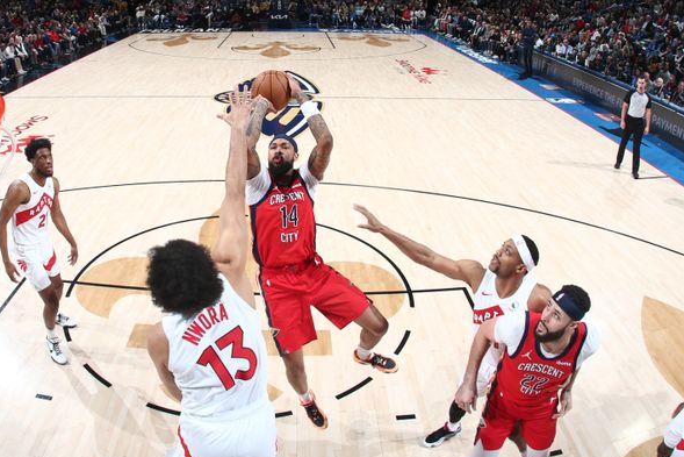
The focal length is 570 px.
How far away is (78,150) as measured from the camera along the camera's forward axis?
966 centimetres

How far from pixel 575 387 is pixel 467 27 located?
804 inches

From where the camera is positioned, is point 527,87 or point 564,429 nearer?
point 564,429

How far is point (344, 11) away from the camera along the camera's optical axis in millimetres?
25946

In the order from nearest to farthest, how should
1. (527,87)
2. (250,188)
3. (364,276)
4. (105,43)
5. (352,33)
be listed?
1. (250,188)
2. (364,276)
3. (527,87)
4. (105,43)
5. (352,33)

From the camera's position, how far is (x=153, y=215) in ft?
24.2

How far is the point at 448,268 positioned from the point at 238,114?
163cm

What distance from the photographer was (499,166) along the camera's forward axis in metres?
9.77

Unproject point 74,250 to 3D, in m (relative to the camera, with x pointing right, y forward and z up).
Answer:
(-2.43, 5.03, -0.20)

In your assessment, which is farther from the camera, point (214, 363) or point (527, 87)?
point (527, 87)

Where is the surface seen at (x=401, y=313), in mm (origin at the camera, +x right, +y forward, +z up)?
(571, 5691, -829)

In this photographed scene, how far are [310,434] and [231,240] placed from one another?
7.13 feet

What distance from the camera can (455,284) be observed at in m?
6.26

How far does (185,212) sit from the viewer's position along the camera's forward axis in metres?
7.49

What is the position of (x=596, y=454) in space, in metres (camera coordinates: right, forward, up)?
(1.80, 4.28, -1.60)

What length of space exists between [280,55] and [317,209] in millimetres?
12230

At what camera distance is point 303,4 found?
2712 cm

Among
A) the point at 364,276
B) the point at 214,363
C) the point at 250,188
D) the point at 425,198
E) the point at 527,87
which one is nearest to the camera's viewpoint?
the point at 214,363

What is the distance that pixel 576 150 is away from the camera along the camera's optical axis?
424 inches

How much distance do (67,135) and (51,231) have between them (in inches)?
168

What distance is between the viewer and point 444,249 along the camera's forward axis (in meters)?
6.92

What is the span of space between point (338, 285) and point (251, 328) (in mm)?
1702

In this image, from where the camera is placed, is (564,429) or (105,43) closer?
(564,429)
